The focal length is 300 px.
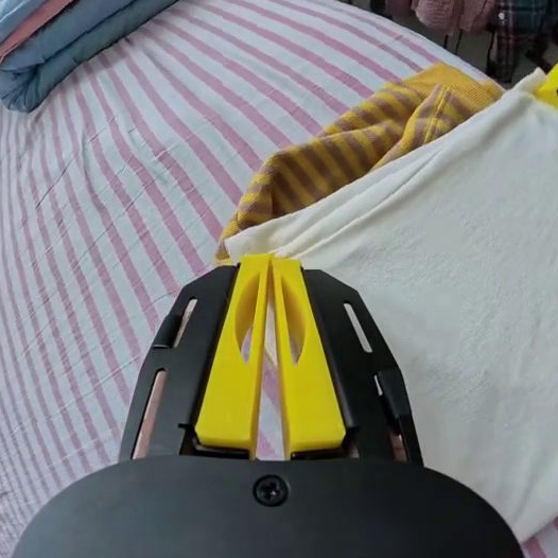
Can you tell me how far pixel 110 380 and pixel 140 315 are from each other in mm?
72

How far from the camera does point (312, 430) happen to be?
0.07m

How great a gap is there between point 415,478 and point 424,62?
33.3cm

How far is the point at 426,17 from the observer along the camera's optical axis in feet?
1.46

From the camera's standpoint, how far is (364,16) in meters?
0.26

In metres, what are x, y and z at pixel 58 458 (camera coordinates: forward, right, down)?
(0.242, -0.241, 0.207)

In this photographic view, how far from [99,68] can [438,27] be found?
2.255 feet

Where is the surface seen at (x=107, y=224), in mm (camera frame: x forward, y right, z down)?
(278, -180, -56)

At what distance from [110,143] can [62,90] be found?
0.25 m

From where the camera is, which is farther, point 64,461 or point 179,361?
point 64,461

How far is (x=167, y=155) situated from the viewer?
0.899ft

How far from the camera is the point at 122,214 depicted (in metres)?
0.28

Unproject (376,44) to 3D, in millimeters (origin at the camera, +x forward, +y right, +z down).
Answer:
(245, 107, -244)

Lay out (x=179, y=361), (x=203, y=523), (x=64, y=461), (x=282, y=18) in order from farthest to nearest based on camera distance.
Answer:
1. (x=282, y=18)
2. (x=64, y=461)
3. (x=179, y=361)
4. (x=203, y=523)

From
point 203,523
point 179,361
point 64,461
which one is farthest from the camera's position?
point 64,461

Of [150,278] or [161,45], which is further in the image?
[161,45]

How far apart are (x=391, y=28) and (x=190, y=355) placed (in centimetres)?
37.3

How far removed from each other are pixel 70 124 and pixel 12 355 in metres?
0.34

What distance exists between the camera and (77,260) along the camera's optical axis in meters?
0.28

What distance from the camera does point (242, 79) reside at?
272 mm

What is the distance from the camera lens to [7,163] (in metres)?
0.37

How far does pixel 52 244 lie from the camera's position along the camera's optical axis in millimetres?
295

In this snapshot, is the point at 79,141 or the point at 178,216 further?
the point at 79,141
